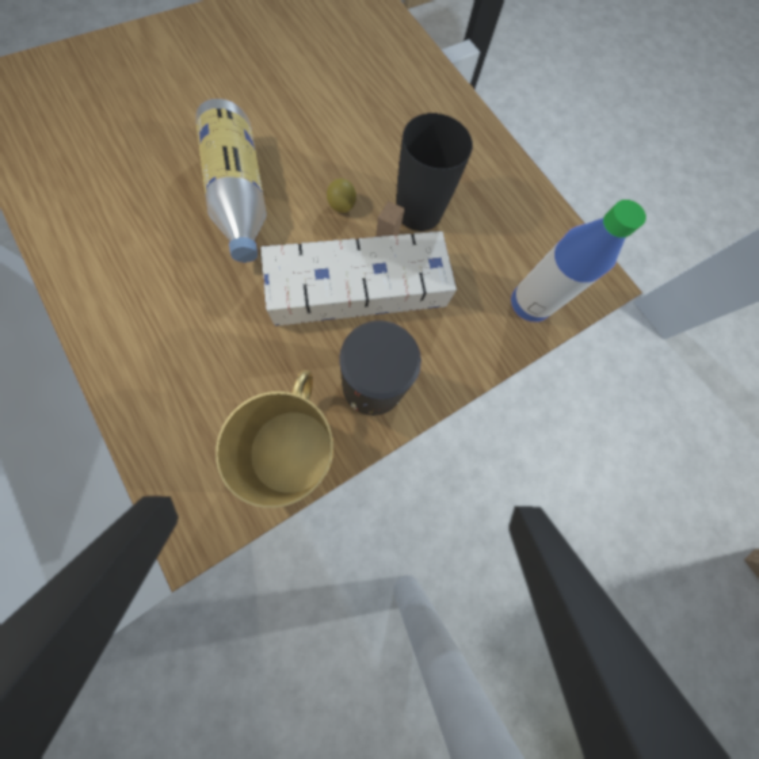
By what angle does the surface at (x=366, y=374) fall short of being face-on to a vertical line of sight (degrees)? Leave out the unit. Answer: 0
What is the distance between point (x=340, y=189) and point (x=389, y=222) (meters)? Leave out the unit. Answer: 0.085
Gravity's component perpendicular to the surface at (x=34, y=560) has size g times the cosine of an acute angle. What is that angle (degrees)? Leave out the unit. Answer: 90
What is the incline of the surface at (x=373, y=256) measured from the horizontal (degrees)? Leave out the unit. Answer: 0
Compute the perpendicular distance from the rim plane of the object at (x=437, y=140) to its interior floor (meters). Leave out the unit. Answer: 0.102
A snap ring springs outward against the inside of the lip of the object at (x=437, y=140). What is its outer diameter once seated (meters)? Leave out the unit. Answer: 0.077
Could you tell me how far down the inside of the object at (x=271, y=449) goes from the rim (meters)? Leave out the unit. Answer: 0.086
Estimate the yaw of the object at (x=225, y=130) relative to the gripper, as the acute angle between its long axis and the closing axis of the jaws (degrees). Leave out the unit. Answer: 75
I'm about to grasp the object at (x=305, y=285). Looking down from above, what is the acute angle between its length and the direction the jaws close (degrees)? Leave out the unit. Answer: 11
